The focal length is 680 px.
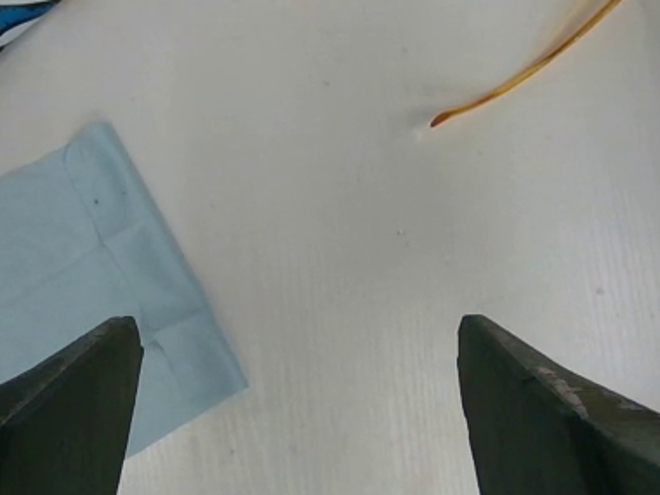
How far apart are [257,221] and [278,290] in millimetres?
34

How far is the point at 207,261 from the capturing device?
0.313m

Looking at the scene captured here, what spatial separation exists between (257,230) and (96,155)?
0.082 metres

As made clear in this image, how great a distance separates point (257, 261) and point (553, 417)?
0.234 m

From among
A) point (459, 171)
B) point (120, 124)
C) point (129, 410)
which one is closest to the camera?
point (129, 410)

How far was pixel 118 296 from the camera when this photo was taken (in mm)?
305

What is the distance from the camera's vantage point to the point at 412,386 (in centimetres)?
32.4

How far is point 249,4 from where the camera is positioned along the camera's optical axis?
0.326m

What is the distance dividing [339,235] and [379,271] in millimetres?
26

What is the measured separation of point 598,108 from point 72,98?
0.260 m

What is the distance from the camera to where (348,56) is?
0.332 metres

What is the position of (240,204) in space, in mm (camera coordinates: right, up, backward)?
(-42, 20, -318)

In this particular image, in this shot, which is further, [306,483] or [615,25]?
[615,25]

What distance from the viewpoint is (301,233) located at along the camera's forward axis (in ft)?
1.053

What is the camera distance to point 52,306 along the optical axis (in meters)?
0.300

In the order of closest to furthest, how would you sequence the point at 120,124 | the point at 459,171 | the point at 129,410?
1. the point at 129,410
2. the point at 120,124
3. the point at 459,171

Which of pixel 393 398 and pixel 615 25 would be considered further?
pixel 615 25

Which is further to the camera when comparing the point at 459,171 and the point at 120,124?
the point at 459,171

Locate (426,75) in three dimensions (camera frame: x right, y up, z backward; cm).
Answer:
(4.7, 8.5, -33.7)

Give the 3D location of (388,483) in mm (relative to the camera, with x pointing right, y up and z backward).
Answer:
(27, -110, -318)

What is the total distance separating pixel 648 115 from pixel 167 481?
0.299 metres

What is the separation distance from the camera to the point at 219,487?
1.004 ft

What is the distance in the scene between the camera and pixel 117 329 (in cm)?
13.5
